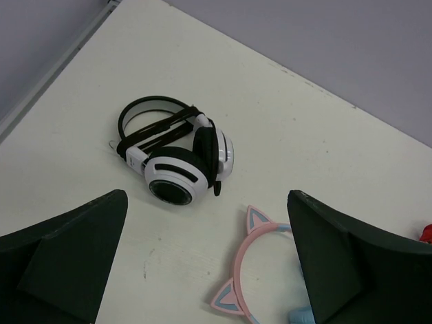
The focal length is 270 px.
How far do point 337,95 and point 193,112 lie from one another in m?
0.48

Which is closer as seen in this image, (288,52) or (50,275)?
(50,275)

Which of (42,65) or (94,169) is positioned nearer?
(94,169)

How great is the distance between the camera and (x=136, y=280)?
37.4cm

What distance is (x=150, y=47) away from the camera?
567mm

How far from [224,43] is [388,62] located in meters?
0.39

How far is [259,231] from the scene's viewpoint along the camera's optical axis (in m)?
0.45

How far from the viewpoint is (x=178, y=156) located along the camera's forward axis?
14.55 inches

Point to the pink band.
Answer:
[238,266]

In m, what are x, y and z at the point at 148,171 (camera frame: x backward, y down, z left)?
(-0.378, 0.014, 0.094)

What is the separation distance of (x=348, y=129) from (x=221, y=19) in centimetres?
42.1

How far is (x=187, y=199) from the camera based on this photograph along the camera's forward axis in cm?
39.2

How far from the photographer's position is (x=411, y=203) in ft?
2.10

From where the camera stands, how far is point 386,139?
2.349 feet

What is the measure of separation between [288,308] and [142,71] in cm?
50.3

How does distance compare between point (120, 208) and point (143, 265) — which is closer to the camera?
point (120, 208)

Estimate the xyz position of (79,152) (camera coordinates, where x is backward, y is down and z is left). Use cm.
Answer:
(-42.2, -1.4, 21.5)

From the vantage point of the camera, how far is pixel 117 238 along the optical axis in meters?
0.14
